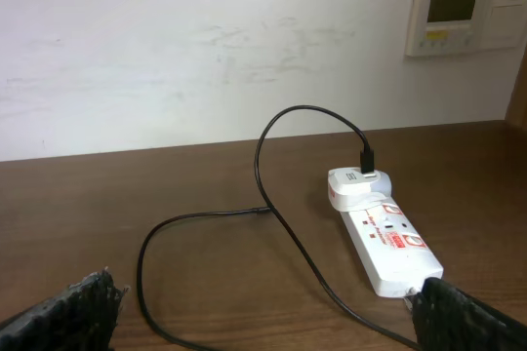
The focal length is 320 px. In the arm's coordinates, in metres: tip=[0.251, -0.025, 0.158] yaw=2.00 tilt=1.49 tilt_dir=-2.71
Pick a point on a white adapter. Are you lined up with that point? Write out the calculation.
White adapter: pixel (399, 259)
Spot straight below the gripper: below the picture
Error right in the picture ≈ 0.114 m
Error up in the picture ≈ 0.157 m
Picture right, in the arm's axes = (cos(yaw), sin(yaw)) = (cos(2.00), sin(2.00)) = (-0.416, 0.909)
Picture up, in the arm's axes = (-sin(yaw), cos(yaw)) = (-0.909, -0.416)
Move = error right × picture right + error up × picture up = 0.114 × (-0.416, 0.909) + 0.157 × (-0.909, -0.416) = (-0.190, 0.038) m
Goal = tip + move = (0.251, -0.025) + (-0.190, 0.038) = (0.061, 0.013) m
Distance to move = √((-0.190)² + 0.038²) = 0.194 m
Lined up (within 0.02 m)? 0.194 ≥ 0.02, so no
